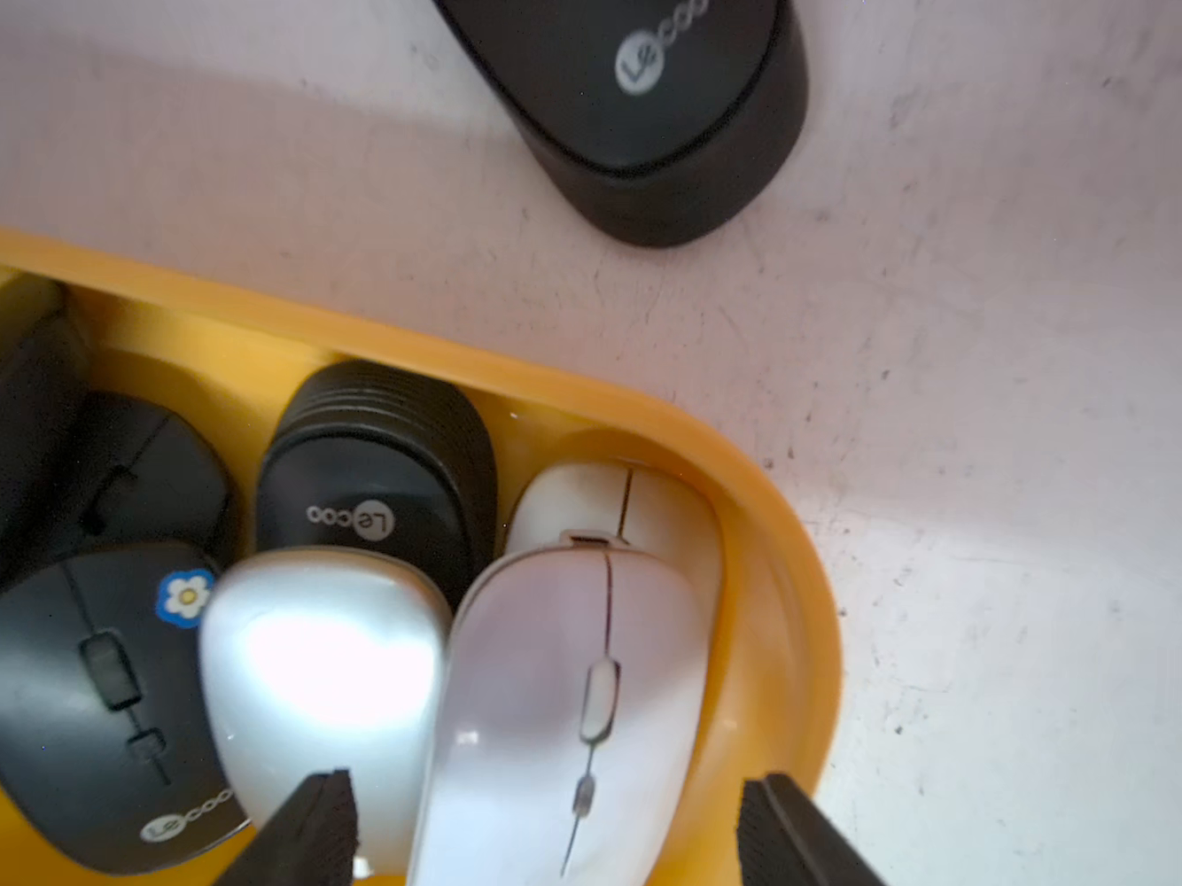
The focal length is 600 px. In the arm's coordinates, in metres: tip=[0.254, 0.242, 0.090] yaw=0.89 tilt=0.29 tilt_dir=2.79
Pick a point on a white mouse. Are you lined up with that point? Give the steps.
White mouse: pixel (566, 721)
Where the gripper would land: (580, 702)
Error right in the picture ≈ -0.002 m
Error up in the picture ≈ -0.003 m
Picture right, in the arm's axes = (cos(yaw), sin(yaw)) = (cos(0.89), sin(0.89)) = (0.629, 0.777)
Picture up, in the arm's axes = (-sin(yaw), cos(yaw)) = (-0.777, 0.629)
Move = error right * picture right + error up * picture up = -0.002 * (0.629, 0.777) + (-0.003) * (-0.777, 0.629) = (0.001, -0.003) m
New position = tip + move = (0.254, 0.242) + (0.001, -0.003) = (0.255, 0.239) m
Distance to move = sqrt(0.001^2 + (-0.003)^2) = 0.003 m
Lined up (within 0.02 m)? 0.003 < 0.02, so yes
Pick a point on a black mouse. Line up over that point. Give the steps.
Black mouse: pixel (70, 662)
Where the gripper would land: (580, 702)
Error right in the picture ≈ -0.114 m
Error up in the picture ≈ 0.003 m
Picture right, in the arm's axes = (cos(yaw), sin(yaw)) = (cos(0.89), sin(0.89)) = (0.629, 0.777)
Picture up, in the arm's axes = (-sin(yaw), cos(yaw)) = (-0.777, 0.629)
Move = error right * picture right + error up * picture up = -0.114 * (0.629, 0.777) + 0.003 * (-0.777, 0.629) = (-0.074, -0.087) m
New position = tip + move = (0.254, 0.242) + (-0.074, -0.087) = (0.180, 0.155) m
Distance to move = sqrt((-0.074)^2 + (-0.087)^2) = 0.114 m
Lined up already (within 0.02 m)? 0.114 >= 0.02, so no
